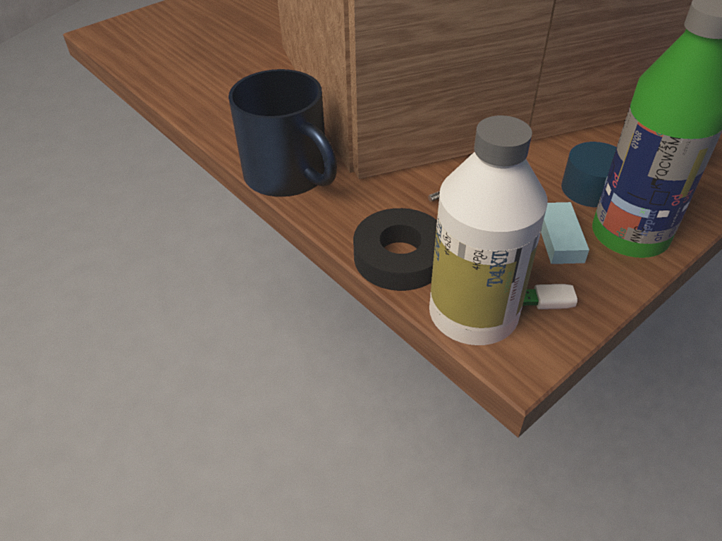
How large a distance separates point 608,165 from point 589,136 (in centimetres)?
9.4

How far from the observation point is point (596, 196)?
0.53m

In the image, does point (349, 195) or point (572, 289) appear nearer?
point (572, 289)

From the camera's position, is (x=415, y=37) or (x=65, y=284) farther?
(x=65, y=284)

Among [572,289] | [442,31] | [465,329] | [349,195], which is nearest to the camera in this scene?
[465,329]

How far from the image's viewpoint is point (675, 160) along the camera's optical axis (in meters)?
0.43

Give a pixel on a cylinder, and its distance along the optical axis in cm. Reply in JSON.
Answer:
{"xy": [587, 172], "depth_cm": 51.9}

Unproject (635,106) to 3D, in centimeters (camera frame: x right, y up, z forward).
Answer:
(18.5, 11.1, 43.2)

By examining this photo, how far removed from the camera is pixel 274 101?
56.8 centimetres

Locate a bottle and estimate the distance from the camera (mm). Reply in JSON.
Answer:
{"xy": [487, 236], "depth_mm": 367}

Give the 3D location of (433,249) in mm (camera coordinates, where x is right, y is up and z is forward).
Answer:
(54, 15, 477)

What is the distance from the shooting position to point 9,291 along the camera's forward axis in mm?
1654

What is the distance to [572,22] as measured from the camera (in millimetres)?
523

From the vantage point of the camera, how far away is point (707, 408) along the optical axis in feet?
4.54

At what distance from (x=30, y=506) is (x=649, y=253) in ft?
4.10

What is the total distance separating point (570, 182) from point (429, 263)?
6.22 inches

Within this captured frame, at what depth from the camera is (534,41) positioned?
524 millimetres

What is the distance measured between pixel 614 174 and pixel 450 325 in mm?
168

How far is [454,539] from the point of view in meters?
1.20
